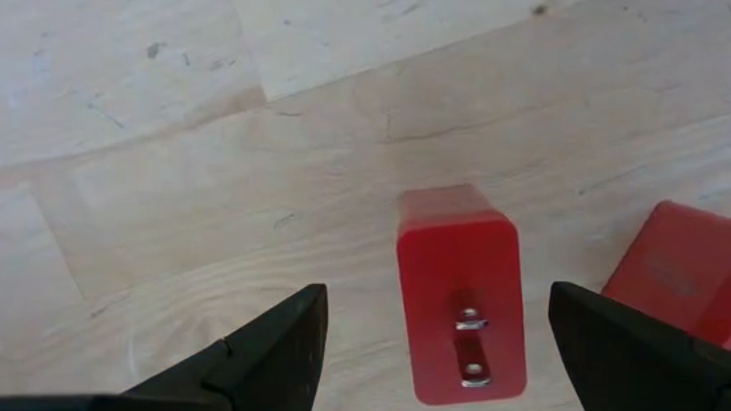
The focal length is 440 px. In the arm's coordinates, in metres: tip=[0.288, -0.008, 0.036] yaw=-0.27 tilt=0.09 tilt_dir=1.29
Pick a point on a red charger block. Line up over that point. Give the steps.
Red charger block: pixel (457, 242)
Where the gripper would land: (437, 296)
Gap right in the picture ≈ 0.003 m
Gap up in the picture ≈ 0.018 m
Picture right, in the arm's axes = (cos(yaw), sin(yaw)) = (cos(-0.27), sin(-0.27)) = (0.964, -0.267)
Picture up, in the arm's axes = (-sin(yaw), cos(yaw)) = (0.267, 0.964)
Move = gap right × picture right + gap up × picture up = 0.003 × (0.964, -0.267) + 0.018 × (0.267, 0.964) = (0.008, 0.017) m
New position = tip + move = (0.288, -0.008) + (0.008, 0.017) = (0.296, 0.009) m
Length of the move = √(0.008² + 0.017²) = 0.019 m
Lined up before the move (within 0.02 m)? 0.019 < 0.02, so yes
